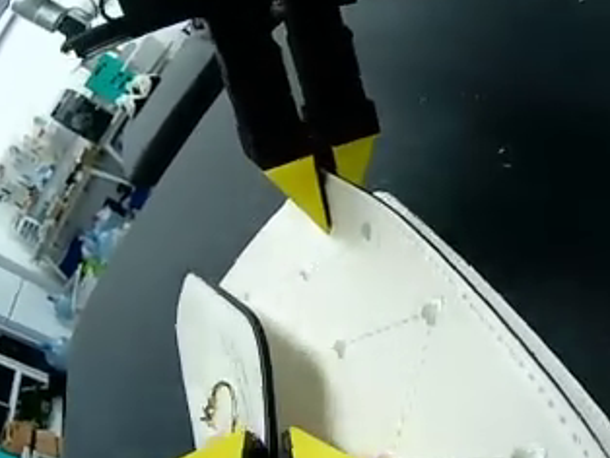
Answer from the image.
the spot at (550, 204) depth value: 0.152 m
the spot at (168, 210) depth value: 0.554 m
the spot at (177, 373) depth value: 0.305 m
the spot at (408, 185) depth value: 0.224 m
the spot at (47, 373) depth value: 2.836 m
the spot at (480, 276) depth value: 0.160 m
